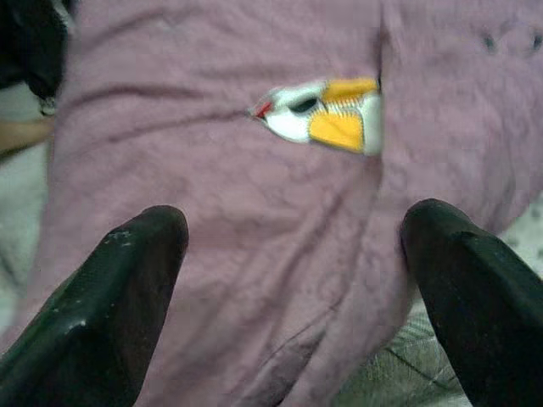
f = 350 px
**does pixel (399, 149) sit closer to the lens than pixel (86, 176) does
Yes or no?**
yes

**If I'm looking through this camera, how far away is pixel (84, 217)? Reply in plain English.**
The depth is 18.9 cm.

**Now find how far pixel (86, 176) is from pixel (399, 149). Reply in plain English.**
That's roughly 18.2 cm.

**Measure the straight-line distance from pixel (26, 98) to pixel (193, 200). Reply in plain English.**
It comes to 99.5 cm.

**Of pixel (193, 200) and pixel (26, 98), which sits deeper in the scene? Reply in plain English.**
That's pixel (26, 98).

